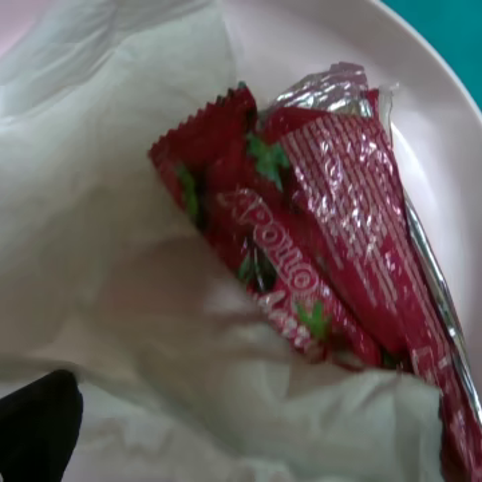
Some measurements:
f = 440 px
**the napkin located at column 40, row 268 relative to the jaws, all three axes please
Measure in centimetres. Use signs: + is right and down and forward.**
(-7, -1, +3)

